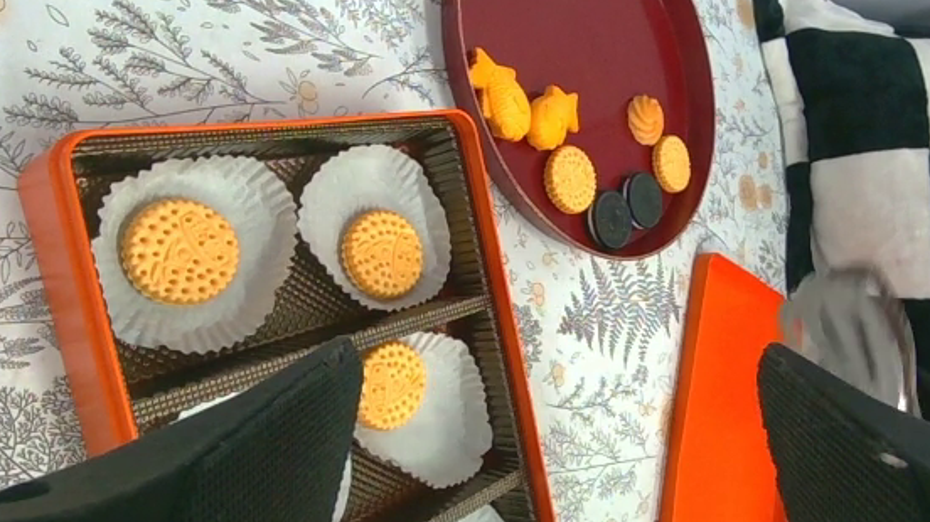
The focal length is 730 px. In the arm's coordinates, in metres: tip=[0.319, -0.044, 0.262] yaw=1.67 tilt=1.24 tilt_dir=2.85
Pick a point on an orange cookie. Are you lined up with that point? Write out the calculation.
Orange cookie: pixel (177, 238)
Going straight down, the gripper lands at: (144, 372)
Error right in the image ≈ 0.005 m
Error up in the image ≈ 0.058 m
Image right, in the arm's axes = (cos(yaw), sin(yaw)) = (cos(1.67), sin(1.67)) = (-0.099, 0.995)
Image up, in the arm's axes = (-sin(yaw), cos(yaw)) = (-0.995, -0.099)
Move = error right × image right + error up × image up = 0.005 × (-0.099, 0.995) + 0.058 × (-0.995, -0.099) = (-0.058, -0.001) m
New position = tip + move = (0.319, -0.044) + (-0.058, -0.001) = (0.261, -0.045) m
Distance to move = √((-0.058)² + (-0.001)²) = 0.058 m
Lined up (within 0.02 m)? 0.058 ≥ 0.02, so no
